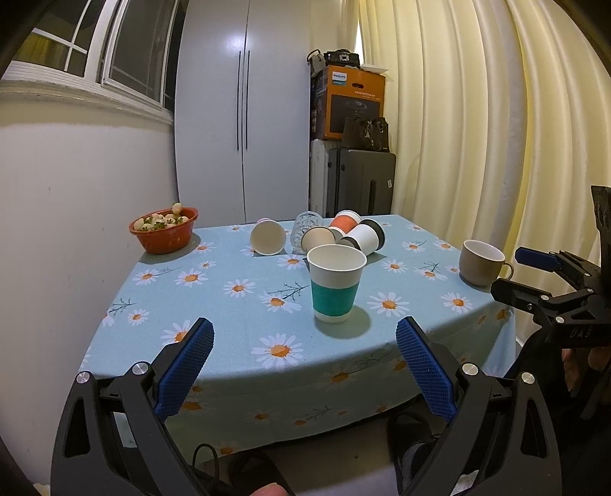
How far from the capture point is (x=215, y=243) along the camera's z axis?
21.52 inches

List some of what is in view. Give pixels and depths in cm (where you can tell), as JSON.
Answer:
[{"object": "teal band", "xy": [334, 301]}, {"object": "clear glass", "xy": [307, 227]}, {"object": "daisy tablecloth", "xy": [229, 305], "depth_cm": 34.2}, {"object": "beige mug", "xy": [481, 263], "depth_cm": 35.5}]

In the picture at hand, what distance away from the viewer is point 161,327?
0.28m

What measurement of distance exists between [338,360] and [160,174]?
1500 millimetres

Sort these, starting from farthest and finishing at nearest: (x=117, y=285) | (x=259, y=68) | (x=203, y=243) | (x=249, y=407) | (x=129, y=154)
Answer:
(x=259, y=68) → (x=129, y=154) → (x=117, y=285) → (x=203, y=243) → (x=249, y=407)

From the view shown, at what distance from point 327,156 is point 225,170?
0.73 metres

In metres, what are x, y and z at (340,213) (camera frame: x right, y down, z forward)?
(0.081, -0.099, 0.557)

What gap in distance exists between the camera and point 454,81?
756 millimetres

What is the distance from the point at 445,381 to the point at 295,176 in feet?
5.89

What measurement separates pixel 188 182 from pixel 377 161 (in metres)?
1.31

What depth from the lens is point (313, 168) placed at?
172.5 cm

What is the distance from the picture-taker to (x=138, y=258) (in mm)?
915

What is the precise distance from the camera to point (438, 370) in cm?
6.9

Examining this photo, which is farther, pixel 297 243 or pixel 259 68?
pixel 259 68

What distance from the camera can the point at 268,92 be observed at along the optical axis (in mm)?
1393

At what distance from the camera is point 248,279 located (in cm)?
41.0

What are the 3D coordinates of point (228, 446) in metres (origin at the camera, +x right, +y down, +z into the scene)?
(-0.137, 0.335, 0.296)

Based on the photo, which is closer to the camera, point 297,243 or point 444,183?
point 297,243
